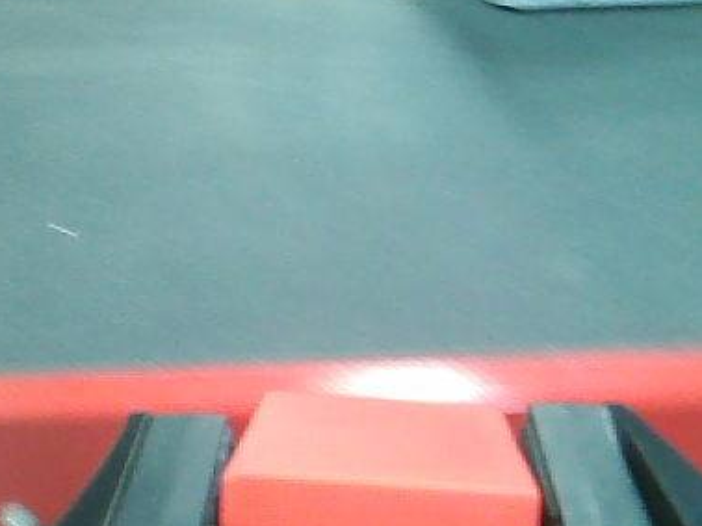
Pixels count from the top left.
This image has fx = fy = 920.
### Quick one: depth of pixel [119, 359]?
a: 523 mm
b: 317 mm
a

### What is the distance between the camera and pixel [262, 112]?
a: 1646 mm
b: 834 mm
b

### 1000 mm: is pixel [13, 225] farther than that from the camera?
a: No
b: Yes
a

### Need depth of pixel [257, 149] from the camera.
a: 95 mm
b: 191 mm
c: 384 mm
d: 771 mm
d

